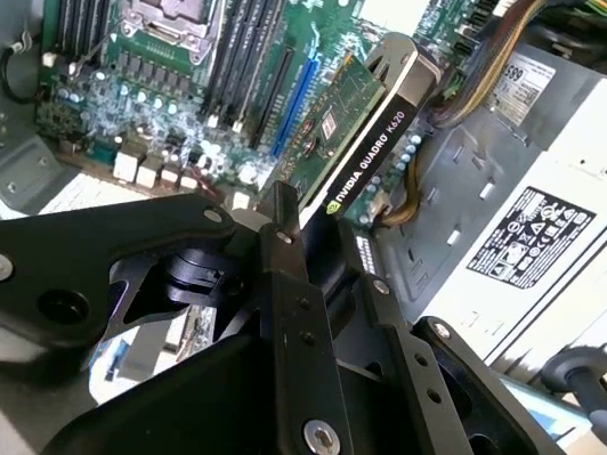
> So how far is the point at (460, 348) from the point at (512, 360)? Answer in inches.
20.5
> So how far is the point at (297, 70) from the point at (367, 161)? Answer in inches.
9.4
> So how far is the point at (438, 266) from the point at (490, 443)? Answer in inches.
9.2
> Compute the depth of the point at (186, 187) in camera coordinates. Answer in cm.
40.5
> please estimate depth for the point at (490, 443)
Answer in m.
0.092
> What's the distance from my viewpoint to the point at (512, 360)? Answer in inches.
22.2
